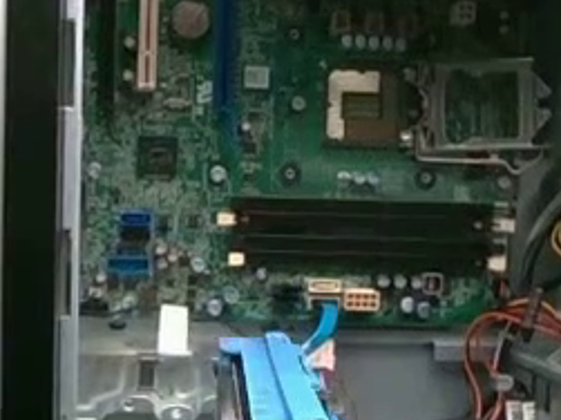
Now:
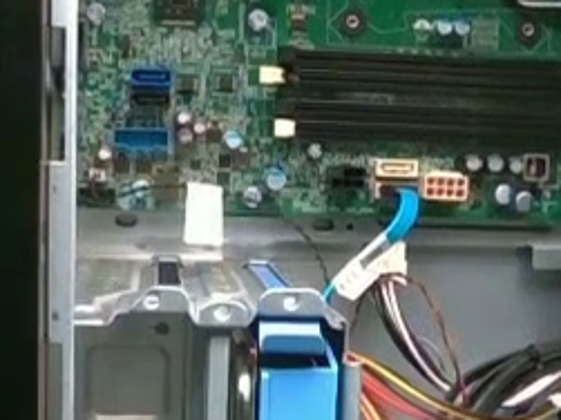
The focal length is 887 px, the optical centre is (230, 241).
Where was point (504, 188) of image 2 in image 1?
[408, 300]
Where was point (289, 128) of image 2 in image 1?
[240, 259]
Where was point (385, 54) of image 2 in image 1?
[315, 198]
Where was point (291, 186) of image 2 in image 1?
[244, 299]
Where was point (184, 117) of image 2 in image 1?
[161, 249]
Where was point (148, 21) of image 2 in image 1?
[134, 175]
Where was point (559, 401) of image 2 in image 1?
out of view
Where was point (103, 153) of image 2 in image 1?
[100, 276]
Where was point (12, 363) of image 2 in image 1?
out of view
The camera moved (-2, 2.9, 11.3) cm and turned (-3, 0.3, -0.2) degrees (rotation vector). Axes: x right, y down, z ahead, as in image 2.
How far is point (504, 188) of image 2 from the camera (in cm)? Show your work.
Match in image 1: (408, 300)
Lens distortion: small
Corrected for the turn = (408, 300) rotated by (3, -0.3, 0.2) degrees = (403, 254)
Disparity in x = 403 - 504 = -101 px
Pixels from centre = 403 - 230 = 173 px
Depth = (focal length * move right - pixels from centre * move ahead) / disparity = (887 * (-2) - 173 * 11.3) / (-101) = (-1774 - 1954.9) / (-101) = -3728.9 / (-101) = 36.9 cm
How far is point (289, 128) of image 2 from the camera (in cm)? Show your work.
Match in image 1: (240, 259)
Lens distortion: small
Corrected for the turn = (240, 259) rotated by (3, -0.3, 0.2) degrees = (235, 213)
Disparity in y = 213 - 128 = 85 px
Pixels from centre = 213 - 241 = -28 px
Depth = (focal length * move down - pixels from centre * move ahead) / disparity = (887 * 2.9 - (-28) * 11.3) / 85 = (2572.3 - (-316.4)) / 85 = 2888.7 / 85 = 34.0 cm
